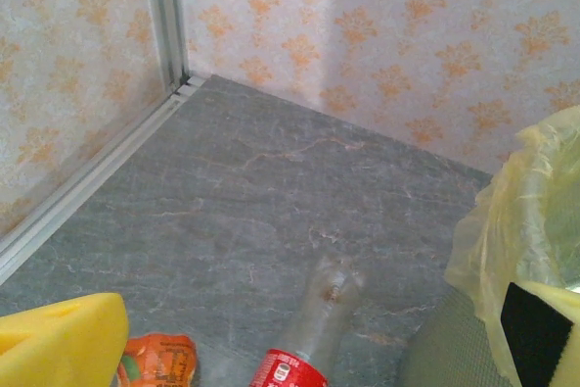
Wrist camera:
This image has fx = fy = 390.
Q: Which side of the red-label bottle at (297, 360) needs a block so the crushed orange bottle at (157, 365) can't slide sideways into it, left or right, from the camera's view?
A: left
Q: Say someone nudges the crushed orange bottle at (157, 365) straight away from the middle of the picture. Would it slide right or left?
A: left
